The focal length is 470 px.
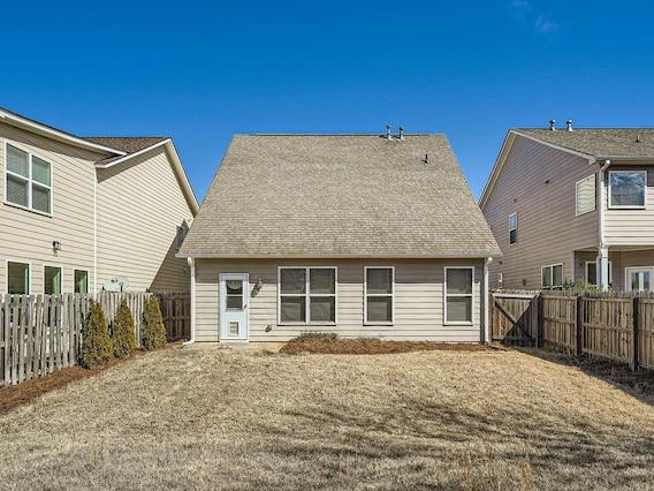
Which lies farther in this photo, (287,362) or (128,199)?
(128,199)

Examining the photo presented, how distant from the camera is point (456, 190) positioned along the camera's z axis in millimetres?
15349

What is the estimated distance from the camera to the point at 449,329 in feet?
42.5

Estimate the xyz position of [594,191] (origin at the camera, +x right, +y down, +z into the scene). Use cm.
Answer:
(846, -169, 1459)

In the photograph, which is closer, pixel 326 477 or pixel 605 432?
pixel 326 477

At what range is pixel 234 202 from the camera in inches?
580

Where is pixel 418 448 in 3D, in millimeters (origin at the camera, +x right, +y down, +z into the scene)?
(934, 2071, 4760)

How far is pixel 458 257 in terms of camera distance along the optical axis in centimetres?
1286

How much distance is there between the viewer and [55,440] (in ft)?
16.9

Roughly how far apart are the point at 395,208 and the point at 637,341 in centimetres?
749

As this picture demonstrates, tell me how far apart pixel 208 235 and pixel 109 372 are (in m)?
5.13

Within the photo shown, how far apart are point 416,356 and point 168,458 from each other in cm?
671

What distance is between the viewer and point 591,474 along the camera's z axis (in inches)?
161

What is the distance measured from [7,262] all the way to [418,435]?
9.21m

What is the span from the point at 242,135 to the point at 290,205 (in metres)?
5.39

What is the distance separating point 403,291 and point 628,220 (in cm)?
756

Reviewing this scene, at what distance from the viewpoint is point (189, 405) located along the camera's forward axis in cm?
660

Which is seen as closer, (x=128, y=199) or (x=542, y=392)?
(x=542, y=392)

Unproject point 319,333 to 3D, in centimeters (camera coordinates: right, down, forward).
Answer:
(-20, 242, 1289)

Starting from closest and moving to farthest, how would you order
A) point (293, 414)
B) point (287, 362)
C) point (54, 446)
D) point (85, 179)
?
point (54, 446)
point (293, 414)
point (287, 362)
point (85, 179)

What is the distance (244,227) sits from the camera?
13.6 metres

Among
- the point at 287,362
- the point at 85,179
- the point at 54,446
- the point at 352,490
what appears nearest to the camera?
the point at 352,490

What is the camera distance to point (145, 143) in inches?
627
